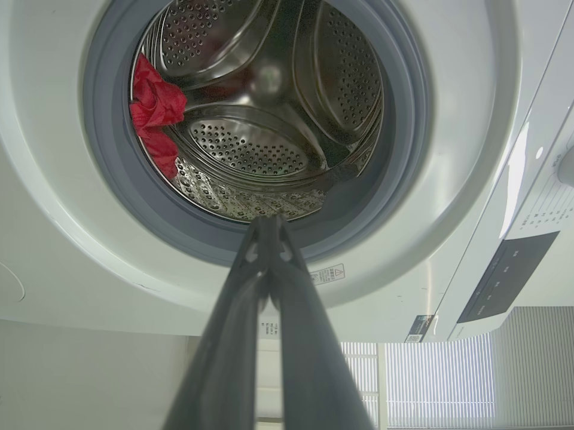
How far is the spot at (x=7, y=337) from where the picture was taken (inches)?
Approximately 20.1 in.
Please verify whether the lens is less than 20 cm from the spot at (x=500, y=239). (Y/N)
N
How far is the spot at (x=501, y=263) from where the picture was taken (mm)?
It's roughly 376 mm from the lens.
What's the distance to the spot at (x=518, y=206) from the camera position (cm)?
Approximately 32.6 cm.
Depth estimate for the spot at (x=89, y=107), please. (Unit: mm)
I'd estimate 275 mm.
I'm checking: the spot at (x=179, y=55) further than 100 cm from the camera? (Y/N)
N
